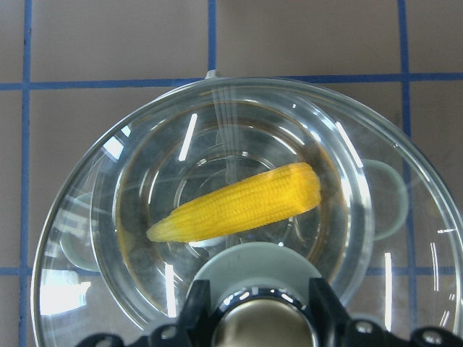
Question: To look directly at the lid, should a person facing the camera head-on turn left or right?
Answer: left

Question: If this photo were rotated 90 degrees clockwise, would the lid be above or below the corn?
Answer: below

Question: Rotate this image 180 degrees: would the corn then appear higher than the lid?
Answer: no

